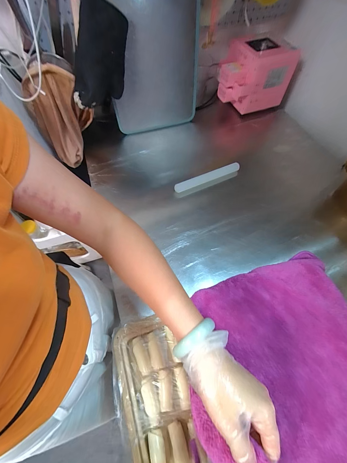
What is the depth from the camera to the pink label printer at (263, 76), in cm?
73.1
